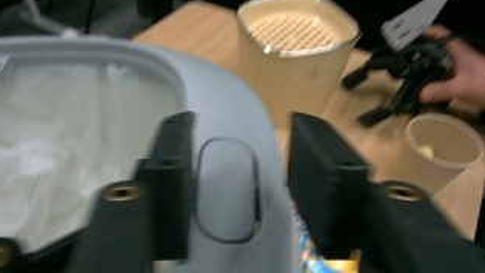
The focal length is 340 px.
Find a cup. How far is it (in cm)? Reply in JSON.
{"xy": [299, 33], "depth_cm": 45.3}
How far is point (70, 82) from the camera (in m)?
0.186
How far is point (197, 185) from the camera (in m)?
0.109
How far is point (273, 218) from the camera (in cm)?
10.7
